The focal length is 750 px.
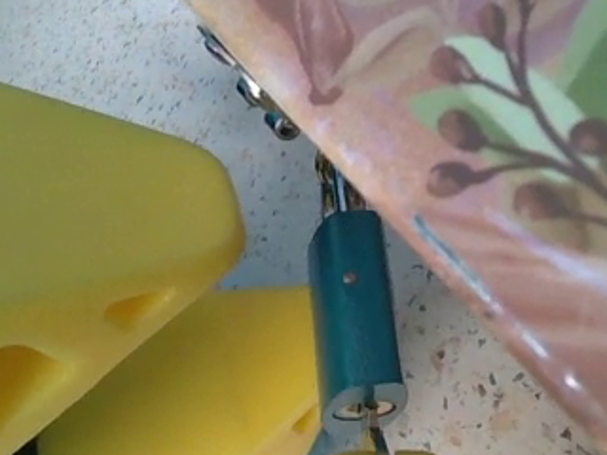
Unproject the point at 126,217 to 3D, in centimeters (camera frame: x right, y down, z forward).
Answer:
(-1.7, -0.1, 7.5)

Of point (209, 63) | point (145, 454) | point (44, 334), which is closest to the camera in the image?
point (44, 334)

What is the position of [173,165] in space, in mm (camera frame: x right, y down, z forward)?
(-14, -7, 82)

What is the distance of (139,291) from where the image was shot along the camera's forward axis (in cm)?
7.4

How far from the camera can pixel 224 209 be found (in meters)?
0.082

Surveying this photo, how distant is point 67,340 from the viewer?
0.072 meters

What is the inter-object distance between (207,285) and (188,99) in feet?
0.649

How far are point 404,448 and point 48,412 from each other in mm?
90

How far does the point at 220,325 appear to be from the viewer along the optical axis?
0.407ft

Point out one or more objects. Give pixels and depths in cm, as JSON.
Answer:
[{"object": "key", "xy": [382, 442], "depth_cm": 9.2}]

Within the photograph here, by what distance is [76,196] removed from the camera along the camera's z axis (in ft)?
0.242

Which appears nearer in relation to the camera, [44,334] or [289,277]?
[44,334]

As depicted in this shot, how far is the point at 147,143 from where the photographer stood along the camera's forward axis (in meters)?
0.082

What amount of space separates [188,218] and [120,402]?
57mm

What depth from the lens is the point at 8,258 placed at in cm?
6.7

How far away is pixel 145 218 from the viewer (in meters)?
0.076
